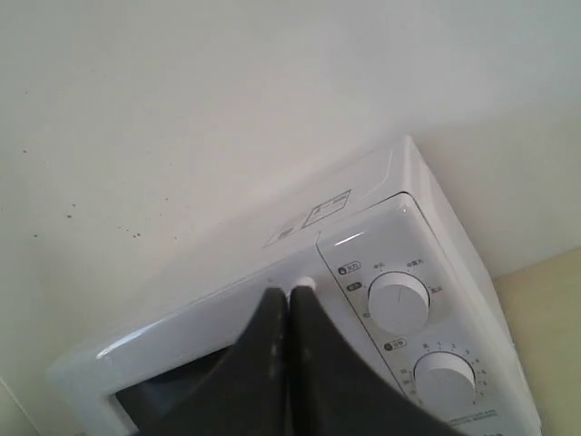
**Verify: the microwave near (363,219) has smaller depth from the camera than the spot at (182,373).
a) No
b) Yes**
b) Yes

